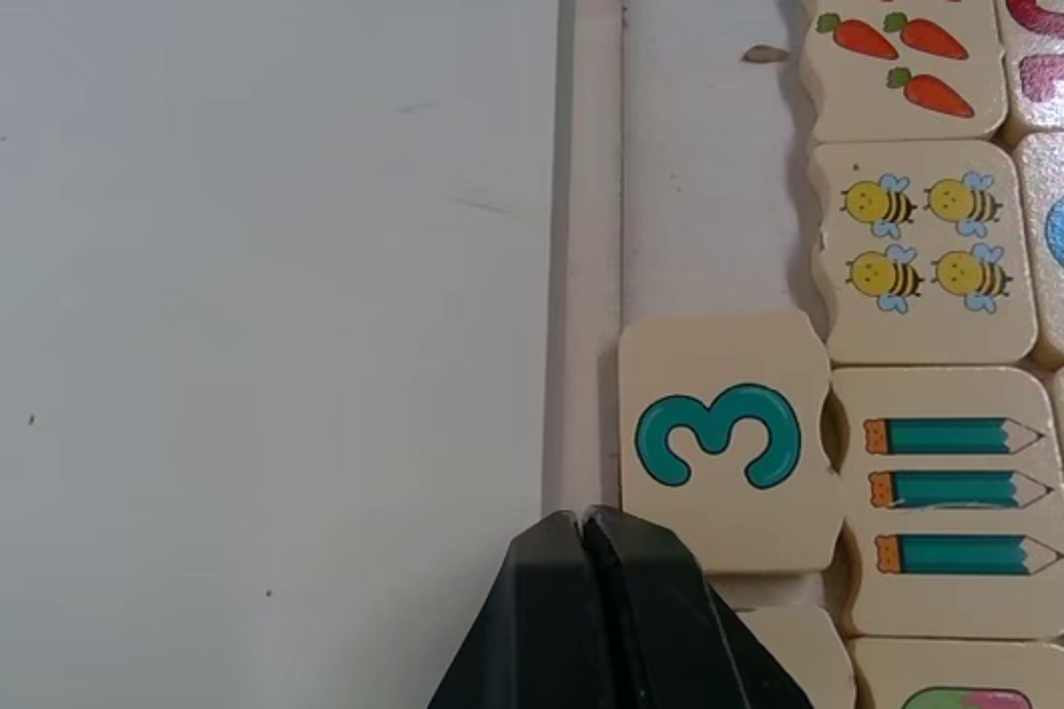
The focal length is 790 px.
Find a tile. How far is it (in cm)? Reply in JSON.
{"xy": [725, 464], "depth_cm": 10.6}
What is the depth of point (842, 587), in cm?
10.2
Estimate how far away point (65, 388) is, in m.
0.129
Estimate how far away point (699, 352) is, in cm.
11.2
